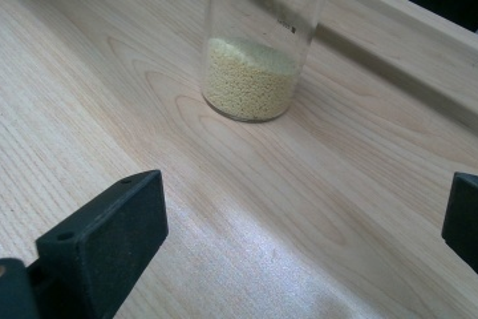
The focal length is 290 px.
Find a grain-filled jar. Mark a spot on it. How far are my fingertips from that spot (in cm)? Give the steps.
Where the fingertips would meet: pixel (301, 181), depth ≈ 11.2 cm
Grain-filled jar: pixel (258, 29), depth ≈ 13.3 cm
Ahead = object depth - fingertip depth = 13.3 - 11.2 = 2.1 cm
Right of the fingertips ≈ -1.8 cm
Down from the fingertips ≈ -6.8 cm
Total distance = √(ahead² + right² + down²) = √(2.1² + (-1.8)² + (-6.8)²) = 7.3 cm
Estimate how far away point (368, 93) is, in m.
0.227
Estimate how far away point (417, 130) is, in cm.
20.9
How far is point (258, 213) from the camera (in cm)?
13.1
